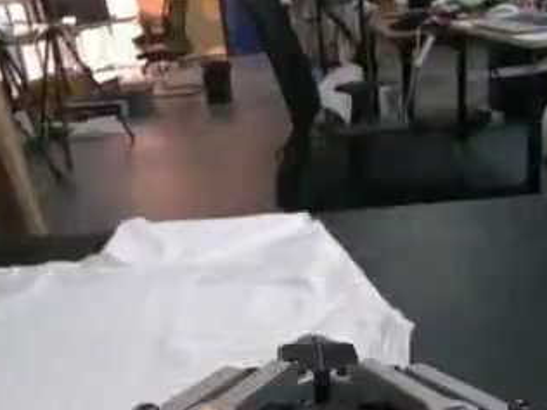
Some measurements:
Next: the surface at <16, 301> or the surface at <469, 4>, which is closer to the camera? surface at <16, 301>
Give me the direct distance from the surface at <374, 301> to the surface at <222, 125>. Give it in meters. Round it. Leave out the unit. 4.2
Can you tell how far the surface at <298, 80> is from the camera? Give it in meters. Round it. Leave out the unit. 1.5
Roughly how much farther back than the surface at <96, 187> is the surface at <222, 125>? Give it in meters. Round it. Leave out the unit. 1.0
